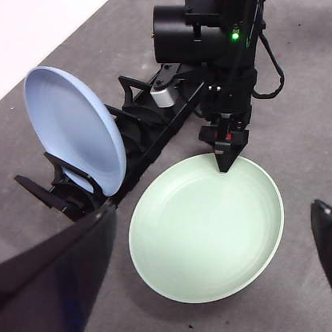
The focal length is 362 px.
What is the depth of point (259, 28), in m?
0.385
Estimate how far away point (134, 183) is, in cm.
55.0
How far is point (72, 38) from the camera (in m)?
0.872
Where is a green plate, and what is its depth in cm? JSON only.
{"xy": [205, 239], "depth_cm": 46.4}
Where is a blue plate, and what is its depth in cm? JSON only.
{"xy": [71, 125], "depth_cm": 53.6}
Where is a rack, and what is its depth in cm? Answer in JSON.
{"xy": [145, 136], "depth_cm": 55.8}
